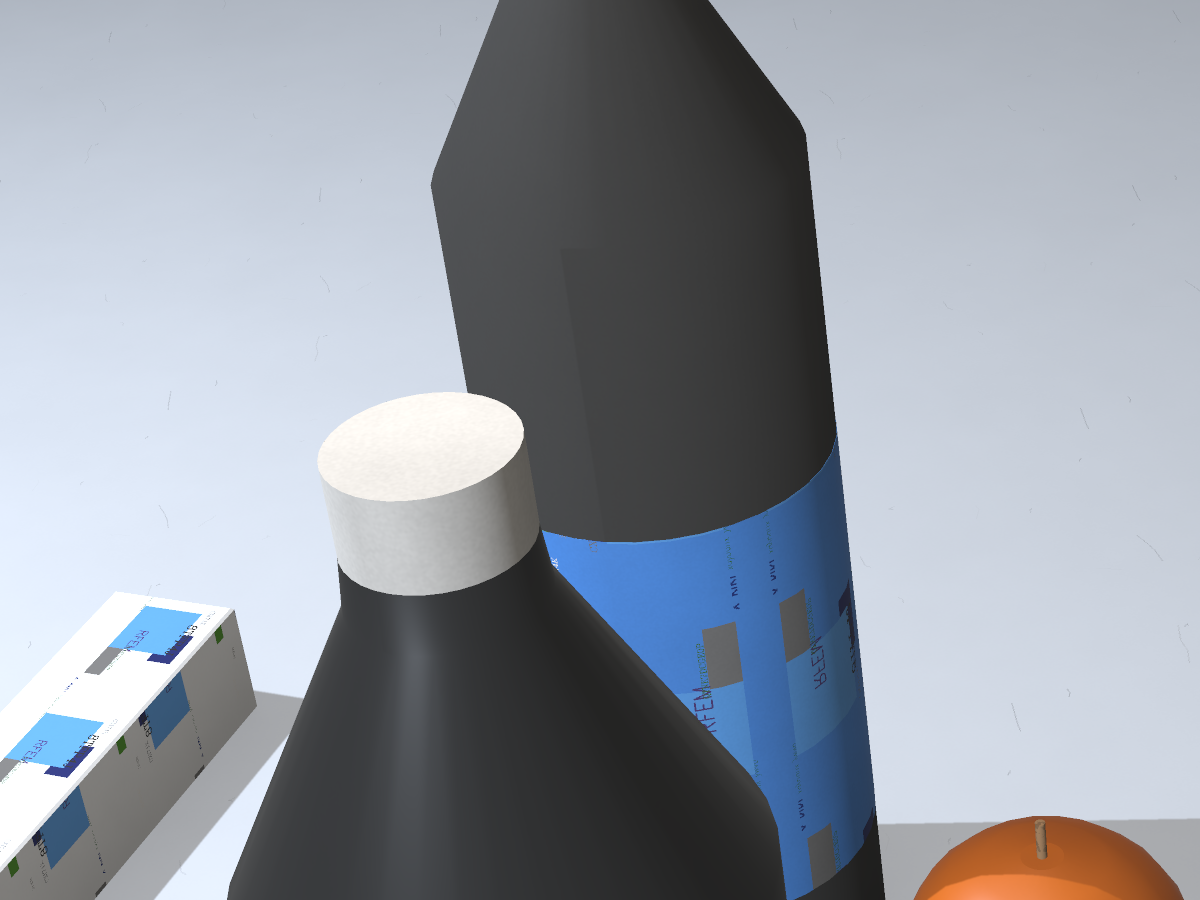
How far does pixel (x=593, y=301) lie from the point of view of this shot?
64.7cm.
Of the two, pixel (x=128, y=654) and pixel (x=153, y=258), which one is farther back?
Pixel (x=153, y=258).
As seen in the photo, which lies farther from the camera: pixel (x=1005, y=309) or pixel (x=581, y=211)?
Pixel (x=1005, y=309).
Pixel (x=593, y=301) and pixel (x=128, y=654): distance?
28.8cm.
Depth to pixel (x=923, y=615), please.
91.0cm.
